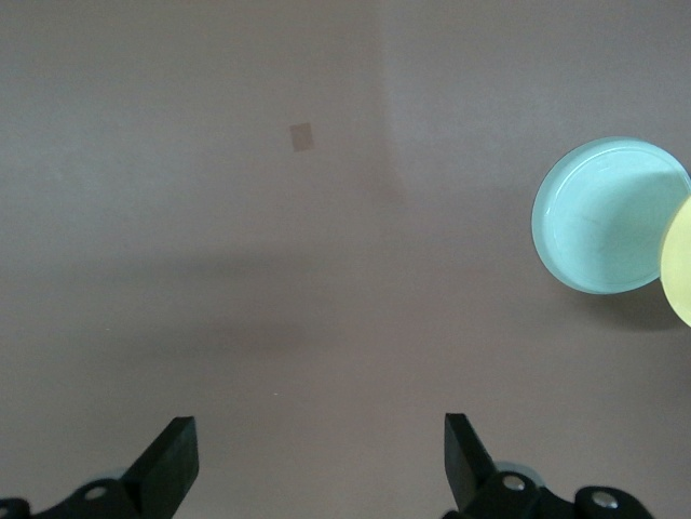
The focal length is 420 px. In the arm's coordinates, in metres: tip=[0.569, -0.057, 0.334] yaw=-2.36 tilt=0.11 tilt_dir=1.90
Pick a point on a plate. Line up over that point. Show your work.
Plate: pixel (608, 200)
Going straight down, the gripper lands at: (353, 263)
Error right in the image ~ 0.283 m
Error up in the image ~ 0.070 m
Image right, in the arm's axes = (cos(yaw), sin(yaw)) = (cos(-2.36), sin(-2.36)) = (-0.710, -0.704)
Image up, in the arm's axes = (-sin(yaw), cos(yaw)) = (0.704, -0.710)
Move = error right * image right + error up * image up = 0.283 * (-0.710, -0.704) + 0.070 * (0.704, -0.710) = (-0.152, -0.249) m
Goal = tip + move = (0.569, -0.057) + (-0.152, -0.249) = (0.417, -0.306) m
Length of the move = sqrt((-0.152)**2 + (-0.249)**2) = 0.292 m
Already lined up (within 0.02 m)? 0.292 >= 0.02, so no
